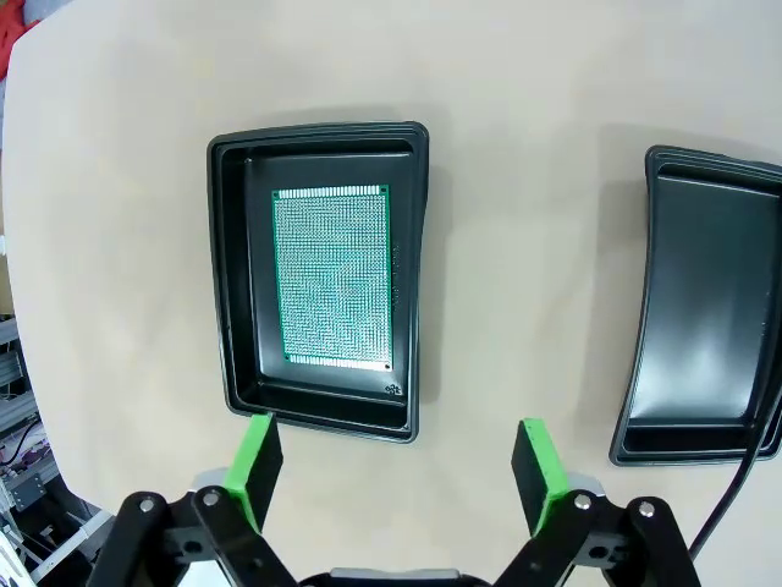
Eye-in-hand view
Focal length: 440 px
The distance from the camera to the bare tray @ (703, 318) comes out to 9.1 inches.
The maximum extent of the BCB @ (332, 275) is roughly 4.7 inches.
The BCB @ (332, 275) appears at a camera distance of 11.1 inches.
